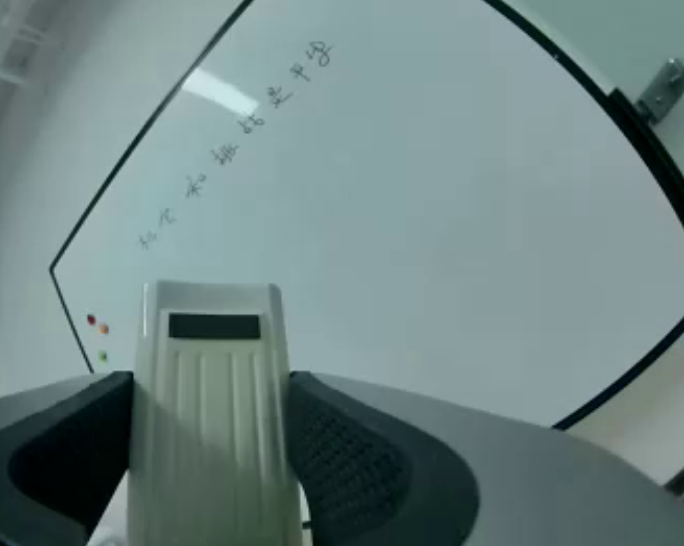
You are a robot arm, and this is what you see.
The spot at <69, 359> is further than the spot at <245, 78> by how much? (Unit: cm) Number only.
=> 60.9
What distance separates the white ribbed eraser at <215, 444> from the camera? (Unit: cm) Number only.
=> 8.6
Looking from the camera, how much further away is the spot at <101, 109> than the spot at <124, 217>? (Unit: cm) Number only.
=> 36.6
Need depth of the spot at <161, 472> from the camera. (Unit: cm) Number only.
=> 7.6
Which is closer: the spot at <124, 146>, the spot at <23, 211>?
=> spot at <124, 146>
Distance of the white ribbed eraser at <215, 444> relative to the spot at <124, 217>? (Unit: cm) Number only.
=> 70.1
